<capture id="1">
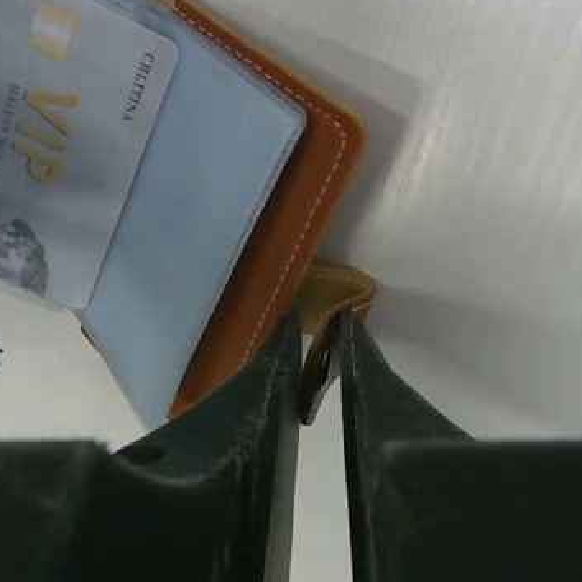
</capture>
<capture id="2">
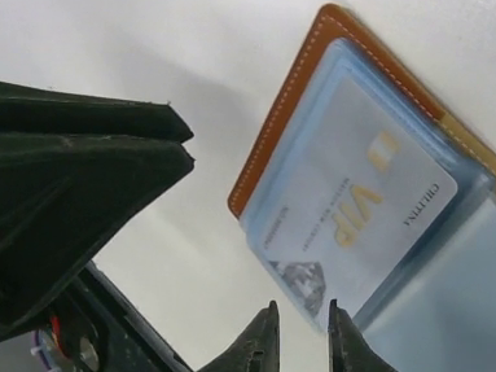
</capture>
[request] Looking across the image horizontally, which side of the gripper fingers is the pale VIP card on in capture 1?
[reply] left
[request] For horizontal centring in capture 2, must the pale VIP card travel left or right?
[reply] left
